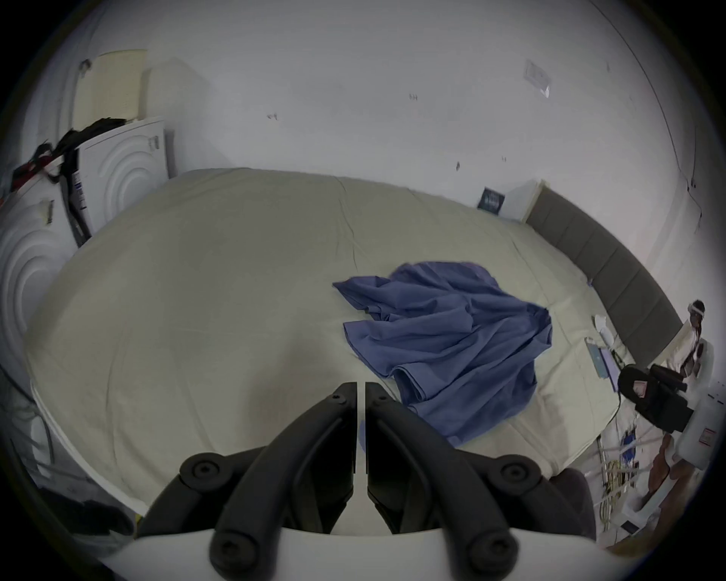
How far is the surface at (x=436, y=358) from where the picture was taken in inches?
about 10.7 in
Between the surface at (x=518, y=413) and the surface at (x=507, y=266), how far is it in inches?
about 18.4 in
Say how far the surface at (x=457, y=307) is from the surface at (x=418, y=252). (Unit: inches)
about 8.5 in
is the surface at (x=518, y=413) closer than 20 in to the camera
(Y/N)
Y
